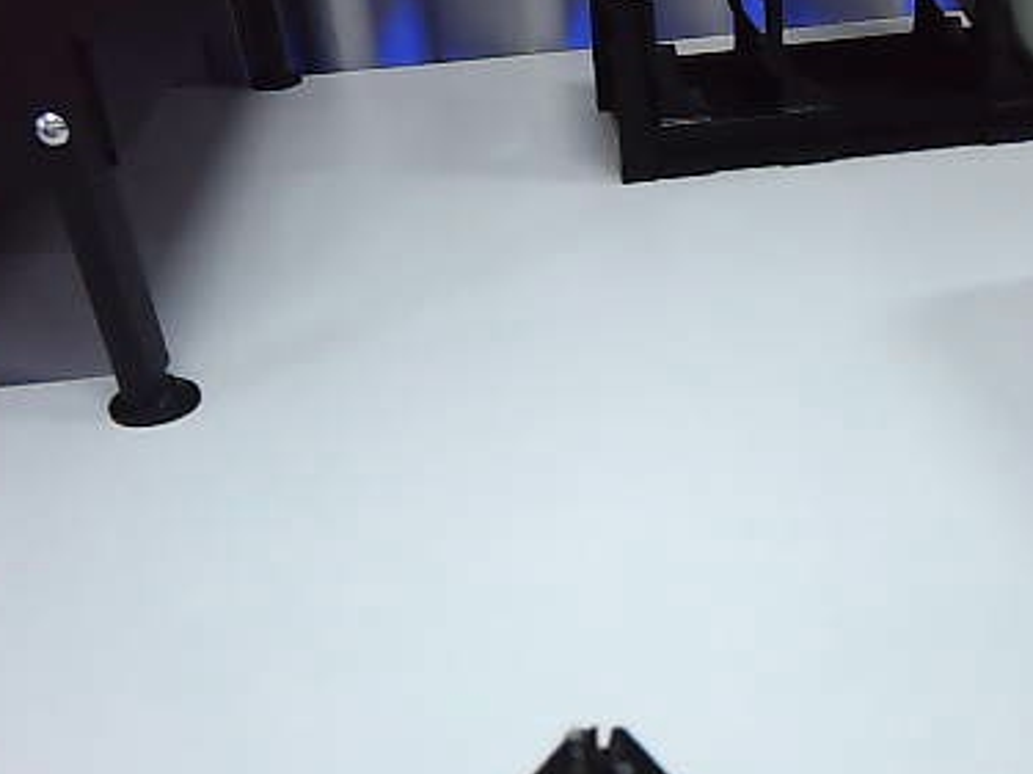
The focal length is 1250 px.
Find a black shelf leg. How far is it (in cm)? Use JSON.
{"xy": [152, 395], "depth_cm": 39.3}
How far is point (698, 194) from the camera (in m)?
0.53
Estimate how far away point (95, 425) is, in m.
0.40
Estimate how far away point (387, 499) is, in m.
0.35
